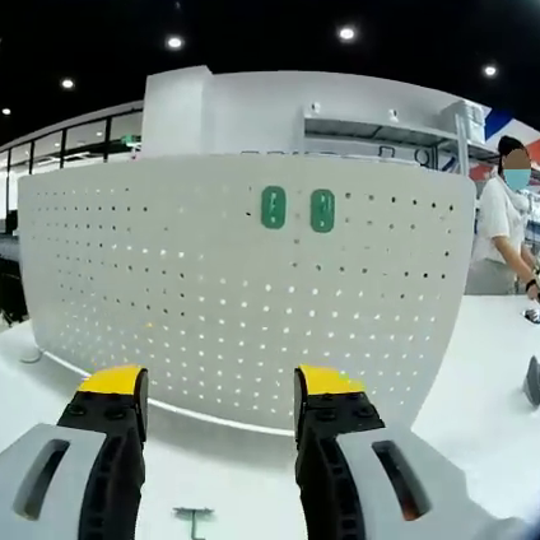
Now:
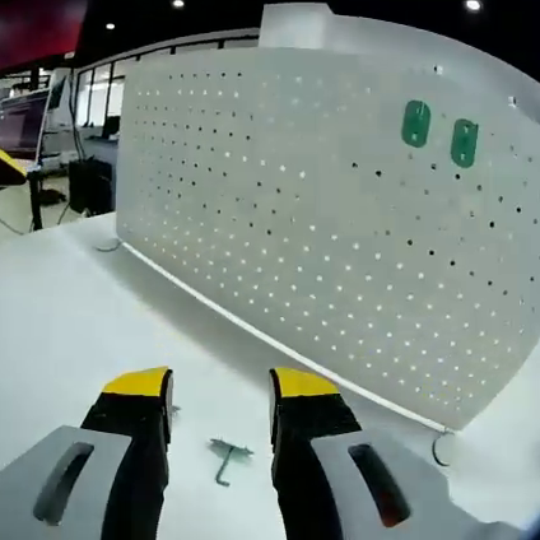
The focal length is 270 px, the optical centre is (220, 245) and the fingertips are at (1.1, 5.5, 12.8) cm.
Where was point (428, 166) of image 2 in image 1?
[291, 242]
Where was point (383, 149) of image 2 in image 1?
[247, 238]
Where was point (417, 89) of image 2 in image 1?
[270, 175]
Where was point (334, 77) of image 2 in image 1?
[194, 181]
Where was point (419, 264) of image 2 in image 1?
[306, 326]
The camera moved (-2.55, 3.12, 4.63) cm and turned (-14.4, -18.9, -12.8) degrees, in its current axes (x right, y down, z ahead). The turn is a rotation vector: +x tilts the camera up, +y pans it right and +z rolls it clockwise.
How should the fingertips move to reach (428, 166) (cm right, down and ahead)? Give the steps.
Match in image 1: (291, 242)
Lens distortion: too large to triangulate
Depth by eye ≈ 18.4 cm
Right of the camera ≈ 19.0 cm
Down from the camera ≈ -7.3 cm
Offset = (right, down, depth) − fingertips = (19.0, -7.3, 18.4) − (1.1, 5.5, 12.8) = (17.9, -12.8, 5.6) cm
Between the fingers? no
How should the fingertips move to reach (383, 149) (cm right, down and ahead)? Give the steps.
Match in image 1: (247, 238)
Lens distortion: too large to triangulate
Depth by eye ≈ 20.8 cm
Right of the camera ≈ 15.4 cm
Down from the camera ≈ -9.0 cm
Offset = (right, down, depth) − fingertips = (15.4, -9.0, 20.8) − (1.1, 5.5, 12.8) = (14.3, -14.5, 8.0) cm
Between the fingers? no
